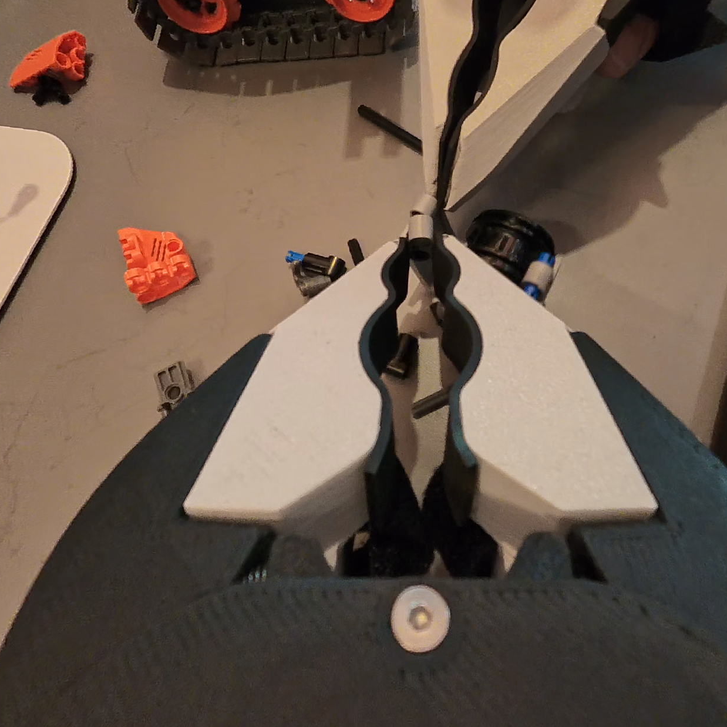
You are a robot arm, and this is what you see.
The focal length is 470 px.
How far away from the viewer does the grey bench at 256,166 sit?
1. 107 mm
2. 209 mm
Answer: 2
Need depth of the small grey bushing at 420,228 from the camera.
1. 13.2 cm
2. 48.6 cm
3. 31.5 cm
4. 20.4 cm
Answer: 1
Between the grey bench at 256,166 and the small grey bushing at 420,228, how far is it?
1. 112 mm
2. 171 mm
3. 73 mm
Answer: 1
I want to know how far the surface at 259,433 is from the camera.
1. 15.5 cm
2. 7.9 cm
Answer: 2
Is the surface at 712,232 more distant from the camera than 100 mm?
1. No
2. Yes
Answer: 2
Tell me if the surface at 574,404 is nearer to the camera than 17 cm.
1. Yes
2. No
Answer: 1
